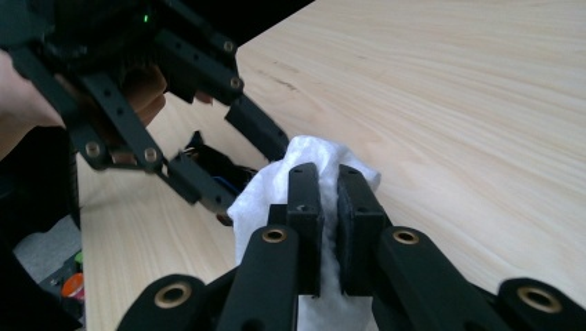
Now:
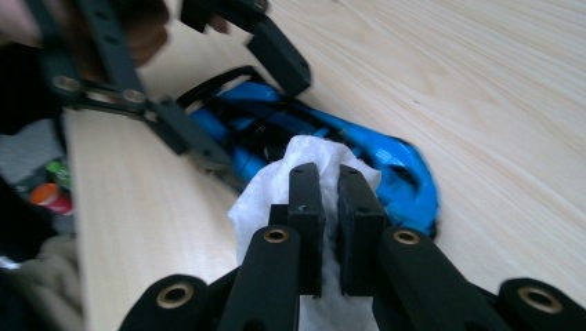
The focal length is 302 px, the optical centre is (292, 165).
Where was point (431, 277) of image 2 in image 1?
on the gripper
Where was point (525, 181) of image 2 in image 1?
[446, 230]
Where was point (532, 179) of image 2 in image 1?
[451, 228]
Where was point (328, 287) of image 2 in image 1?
moved
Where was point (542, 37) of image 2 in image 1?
[456, 98]
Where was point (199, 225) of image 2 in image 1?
hidden
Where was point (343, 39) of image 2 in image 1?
[299, 122]
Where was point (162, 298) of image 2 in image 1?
on the gripper
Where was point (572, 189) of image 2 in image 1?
[483, 232]
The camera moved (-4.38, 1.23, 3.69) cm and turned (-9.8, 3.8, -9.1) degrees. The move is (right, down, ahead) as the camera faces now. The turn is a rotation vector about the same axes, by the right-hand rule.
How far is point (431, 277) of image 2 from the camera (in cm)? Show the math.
Same point in image 1: it moves with the camera, so can't triangulate
Estimated depth ≈ 5.4 cm
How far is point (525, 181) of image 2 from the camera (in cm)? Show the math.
Same point in image 1: (446, 230)
Lens distortion: small
With the camera's turn undone = (446, 230) rotated by (9.8, -3.8, 9.1) degrees = (410, 197)
Disparity in x = 410 - 525 = -115 px
Pixels from centre = 410 - 292 = 118 px
Depth = (focal length · move right - pixels from centre · move ahead) / disparity = (302 · (-4.38) - 118 · 3.69) / (-115) = (-1322.76 - 435.42) / (-115) = -1758.18 / (-115) = 15.3 cm
